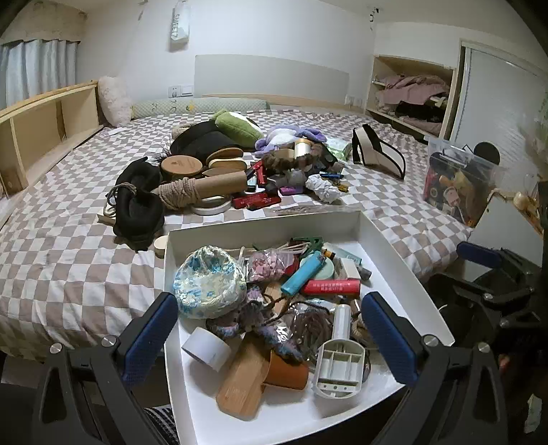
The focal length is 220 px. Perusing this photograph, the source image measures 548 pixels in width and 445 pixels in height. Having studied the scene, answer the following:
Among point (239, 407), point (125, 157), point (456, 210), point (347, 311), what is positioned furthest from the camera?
point (125, 157)

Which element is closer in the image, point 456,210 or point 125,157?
point 456,210

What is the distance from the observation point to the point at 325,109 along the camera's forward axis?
1544 millimetres

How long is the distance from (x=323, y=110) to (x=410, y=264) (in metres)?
1.472

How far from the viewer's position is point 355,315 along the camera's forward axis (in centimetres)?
23.3

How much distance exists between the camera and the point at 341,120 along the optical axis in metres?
1.335

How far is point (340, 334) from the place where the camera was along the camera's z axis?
0.674ft

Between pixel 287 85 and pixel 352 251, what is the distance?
1.481 metres

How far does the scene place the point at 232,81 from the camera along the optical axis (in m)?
1.267

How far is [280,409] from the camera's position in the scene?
162 mm

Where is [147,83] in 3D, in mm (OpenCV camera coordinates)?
(-829, -942, 1072)

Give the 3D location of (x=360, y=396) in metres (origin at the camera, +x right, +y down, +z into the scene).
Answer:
(0.098, 0.190, 0.172)

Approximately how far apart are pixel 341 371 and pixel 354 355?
0.069ft

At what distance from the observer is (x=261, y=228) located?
325mm

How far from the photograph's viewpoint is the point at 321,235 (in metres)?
0.371

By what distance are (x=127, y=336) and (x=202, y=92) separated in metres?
1.572

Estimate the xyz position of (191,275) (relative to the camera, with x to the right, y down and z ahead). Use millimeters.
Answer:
(-104, 67, 259)

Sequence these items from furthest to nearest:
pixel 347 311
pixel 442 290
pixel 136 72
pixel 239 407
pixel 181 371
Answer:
1. pixel 136 72
2. pixel 347 311
3. pixel 181 371
4. pixel 239 407
5. pixel 442 290

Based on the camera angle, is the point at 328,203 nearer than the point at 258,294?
No

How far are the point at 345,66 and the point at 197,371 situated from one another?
196.4cm

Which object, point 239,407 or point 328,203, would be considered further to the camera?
point 328,203

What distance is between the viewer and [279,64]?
4.177ft

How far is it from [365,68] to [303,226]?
6.055 ft
